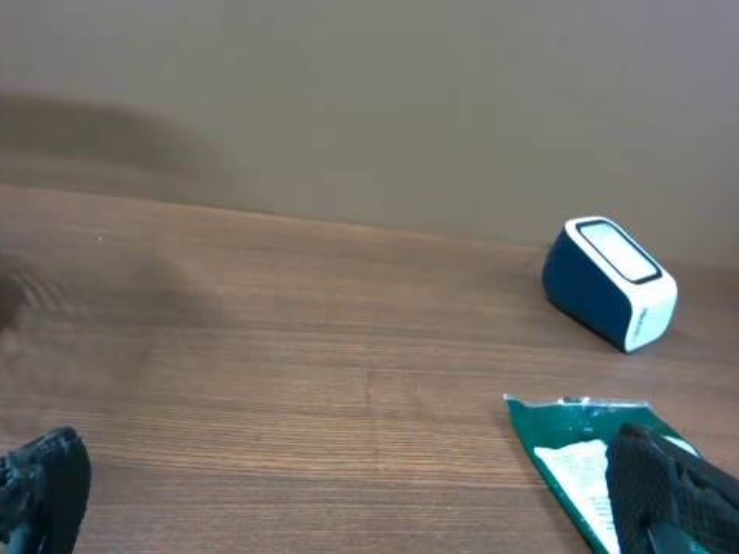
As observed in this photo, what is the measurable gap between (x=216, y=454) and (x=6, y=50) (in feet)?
1.585

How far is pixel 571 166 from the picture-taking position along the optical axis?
2.066 feet

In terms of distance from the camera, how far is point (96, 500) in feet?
0.276

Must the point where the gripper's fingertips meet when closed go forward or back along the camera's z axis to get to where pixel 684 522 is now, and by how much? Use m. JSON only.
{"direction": "back", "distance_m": 0.032}

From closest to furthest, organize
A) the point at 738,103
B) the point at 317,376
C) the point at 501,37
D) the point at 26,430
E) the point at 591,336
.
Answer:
the point at 26,430 < the point at 317,376 < the point at 591,336 < the point at 501,37 < the point at 738,103

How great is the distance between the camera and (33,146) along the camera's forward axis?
541 millimetres

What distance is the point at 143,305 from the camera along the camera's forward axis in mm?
402

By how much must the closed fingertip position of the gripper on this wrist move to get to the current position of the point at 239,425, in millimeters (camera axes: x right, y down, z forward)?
(-78, 61, 219)

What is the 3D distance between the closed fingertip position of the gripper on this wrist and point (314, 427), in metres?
0.241

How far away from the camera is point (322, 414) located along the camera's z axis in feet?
1.104

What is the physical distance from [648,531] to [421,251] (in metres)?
0.528

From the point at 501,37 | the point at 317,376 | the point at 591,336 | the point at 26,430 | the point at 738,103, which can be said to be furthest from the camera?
the point at 738,103

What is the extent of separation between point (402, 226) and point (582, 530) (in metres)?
0.422

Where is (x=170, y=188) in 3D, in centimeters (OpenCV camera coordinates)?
(-23.8, -10.5, 58.5)

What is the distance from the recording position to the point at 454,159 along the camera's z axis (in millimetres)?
608

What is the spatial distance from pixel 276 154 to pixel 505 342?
0.331 m

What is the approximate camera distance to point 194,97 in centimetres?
53.7

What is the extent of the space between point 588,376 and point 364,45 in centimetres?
39.6

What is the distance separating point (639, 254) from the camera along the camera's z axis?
51.2 cm

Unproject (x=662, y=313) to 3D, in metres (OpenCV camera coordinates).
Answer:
(0.284, 0.035, 0.494)

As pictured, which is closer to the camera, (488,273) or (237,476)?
(237,476)

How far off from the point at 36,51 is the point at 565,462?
0.613 m

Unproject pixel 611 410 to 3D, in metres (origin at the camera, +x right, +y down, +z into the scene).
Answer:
(0.190, 0.104, 0.397)

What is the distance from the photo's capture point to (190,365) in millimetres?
353

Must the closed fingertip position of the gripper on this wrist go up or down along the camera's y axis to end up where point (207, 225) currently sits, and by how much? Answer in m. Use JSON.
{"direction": "up", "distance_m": 0.091}

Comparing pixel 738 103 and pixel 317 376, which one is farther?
pixel 738 103
